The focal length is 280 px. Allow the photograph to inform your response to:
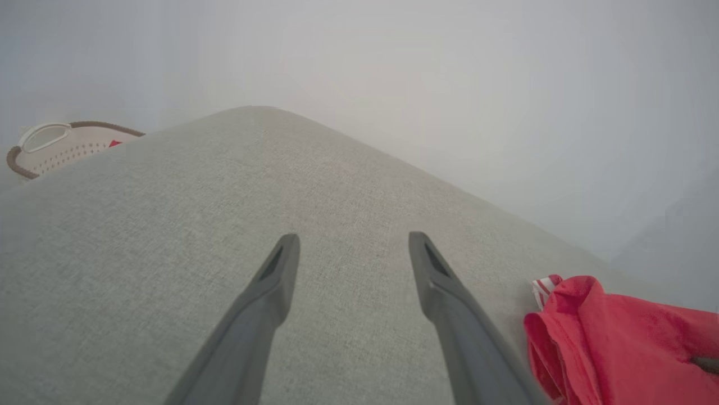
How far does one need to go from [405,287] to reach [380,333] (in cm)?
5.0

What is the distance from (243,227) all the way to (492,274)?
25.0 centimetres

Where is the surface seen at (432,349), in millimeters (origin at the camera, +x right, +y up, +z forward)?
(57, -119, 211)

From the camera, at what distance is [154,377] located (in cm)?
15.5

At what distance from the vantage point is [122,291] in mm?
184

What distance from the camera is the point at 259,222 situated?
257 millimetres

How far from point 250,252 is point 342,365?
114 millimetres

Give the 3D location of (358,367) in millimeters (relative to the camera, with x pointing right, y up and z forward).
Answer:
(1, -119, 189)

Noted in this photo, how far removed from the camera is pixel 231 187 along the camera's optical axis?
28.4 cm

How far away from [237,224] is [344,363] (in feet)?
0.48

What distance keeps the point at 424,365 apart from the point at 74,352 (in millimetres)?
224

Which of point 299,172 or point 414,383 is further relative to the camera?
point 299,172

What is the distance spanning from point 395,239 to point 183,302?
7.45 inches

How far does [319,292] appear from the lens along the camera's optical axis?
221 millimetres

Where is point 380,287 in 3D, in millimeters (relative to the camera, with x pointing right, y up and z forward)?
(20, -81, 239)

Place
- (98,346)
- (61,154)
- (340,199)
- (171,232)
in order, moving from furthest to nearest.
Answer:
1. (61,154)
2. (340,199)
3. (171,232)
4. (98,346)

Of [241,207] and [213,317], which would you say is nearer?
[213,317]

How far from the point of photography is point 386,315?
0.727 ft

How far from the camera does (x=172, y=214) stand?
0.24 m

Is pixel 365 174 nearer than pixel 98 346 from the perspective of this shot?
No

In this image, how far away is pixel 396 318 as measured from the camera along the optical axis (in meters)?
0.22

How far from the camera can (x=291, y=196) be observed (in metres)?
0.30

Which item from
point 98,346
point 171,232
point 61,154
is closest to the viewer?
point 98,346
